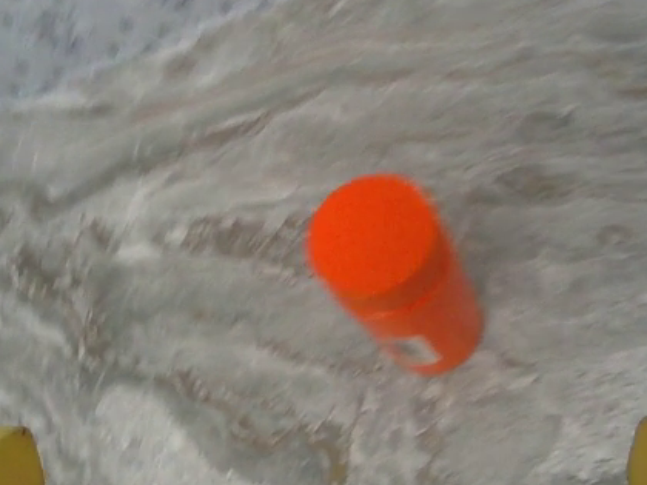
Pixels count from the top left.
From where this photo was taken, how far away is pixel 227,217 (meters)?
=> 0.398 m
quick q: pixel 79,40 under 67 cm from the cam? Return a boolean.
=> true
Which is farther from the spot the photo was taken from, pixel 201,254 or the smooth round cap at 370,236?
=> pixel 201,254
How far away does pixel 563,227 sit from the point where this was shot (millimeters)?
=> 310 mm
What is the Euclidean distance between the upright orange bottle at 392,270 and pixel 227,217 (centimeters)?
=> 20.6 cm
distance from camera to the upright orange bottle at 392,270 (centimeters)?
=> 21.3 cm
